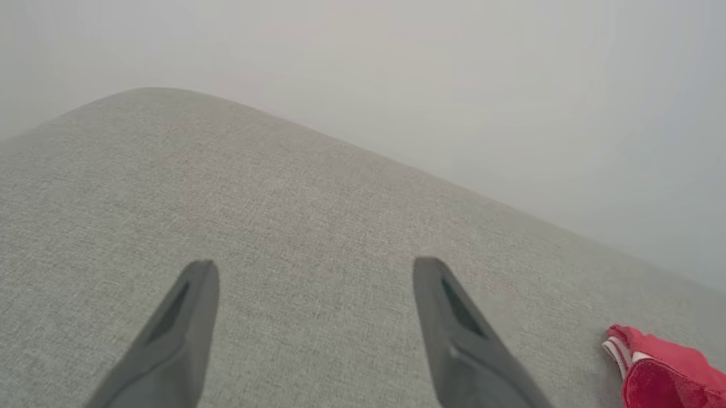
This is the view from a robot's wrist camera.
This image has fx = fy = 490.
Input: Report the depth value at the surface at (589, 311). Answer in mm. Leave out the unit.
Output: 335
Input: What's the distance from my viewpoint to the surface at (32, 170) (mm)? Leave out the unit.
Output: 304
Input: The surface at (380, 309) vs the surface at (248, 390): is the first one farther from the camera? Reply YES or NO.
Output: YES.
Input: Length of the straight line joining the surface at (131, 176) and the surface at (253, 297) (mm)? Leave out the unit.
Output: 134
Input: depth from camera for the surface at (253, 297)
Answer in mm. Leave out the unit.
Output: 265
Input: I need the actual distance from the surface at (32, 170) to the surface at (589, 311), not the on-screen one. Answer in mm. Leave out the unit.
Output: 379
Input: How far is the surface at (131, 176) from me, looking through this camera (mm)? Leave out the unit.
Output: 323
Input: For this image, determine the depth of the surface at (225, 240). Answer in mm. Leave out the unit.
Output: 294
